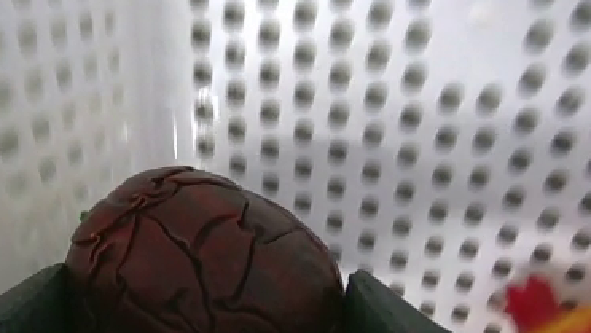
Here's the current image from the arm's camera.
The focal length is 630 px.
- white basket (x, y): [502, 67]
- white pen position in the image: not in view
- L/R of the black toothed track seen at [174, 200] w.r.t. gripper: not in frame
